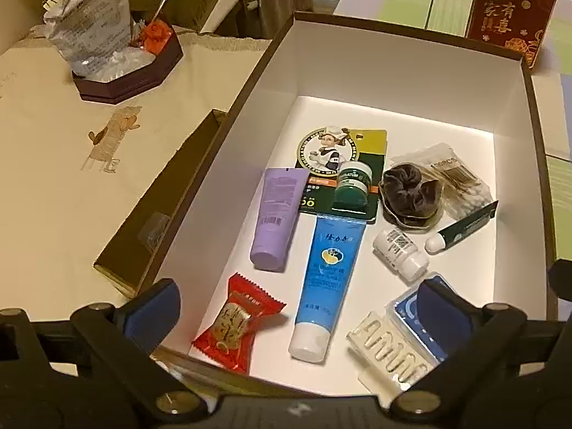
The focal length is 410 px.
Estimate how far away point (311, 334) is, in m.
0.296
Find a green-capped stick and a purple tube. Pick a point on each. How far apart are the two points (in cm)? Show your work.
Green-capped stick: pixel (463, 228), depth ~ 35.8 cm
Purple tube: pixel (278, 216), depth ~ 36.1 cm
Gap in the image plane ~ 17.1 cm
Depth gap = 36.1 - 35.8 = 0.3 cm
Straight-line distance = sqrt(gap in the image plane**2 + depth gap**2) = sqrt(17.1**2 + 0.3**2) = 17.1 cm
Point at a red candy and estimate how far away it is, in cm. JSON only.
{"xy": [238, 321], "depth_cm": 30.2}
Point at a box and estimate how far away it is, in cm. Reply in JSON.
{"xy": [537, 142], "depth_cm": 28.9}
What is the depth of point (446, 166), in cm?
39.3
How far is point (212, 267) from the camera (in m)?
0.329
